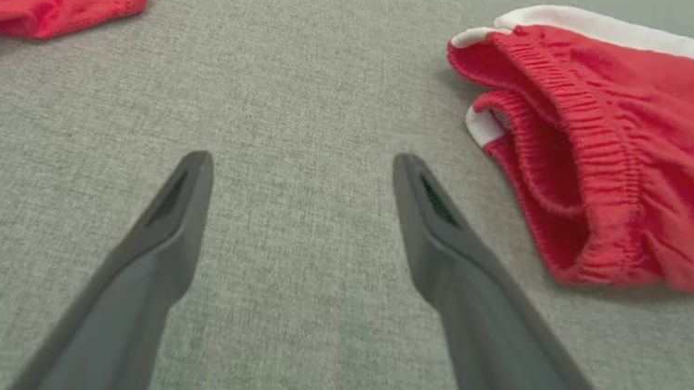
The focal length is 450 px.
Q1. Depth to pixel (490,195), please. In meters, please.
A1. Roughly 0.190 meters.

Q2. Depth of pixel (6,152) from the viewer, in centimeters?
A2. Roughly 13.6 centimeters.

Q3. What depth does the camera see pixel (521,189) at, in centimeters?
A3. Depth: 19.1 centimeters.

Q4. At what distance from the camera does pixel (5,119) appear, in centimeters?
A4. It's roughly 14.2 centimeters from the lens.

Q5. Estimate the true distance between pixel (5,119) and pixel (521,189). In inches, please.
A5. The distance is about 7.8 inches.

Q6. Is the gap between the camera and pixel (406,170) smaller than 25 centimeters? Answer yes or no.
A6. Yes.

